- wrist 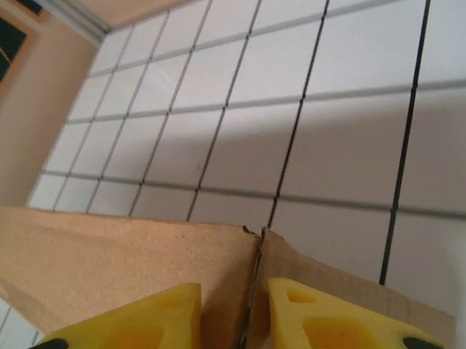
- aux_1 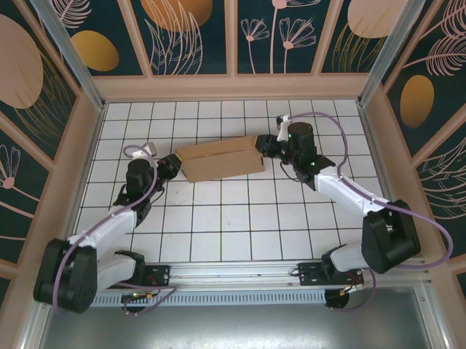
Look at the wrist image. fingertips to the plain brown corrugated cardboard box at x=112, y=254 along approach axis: 0.047 m
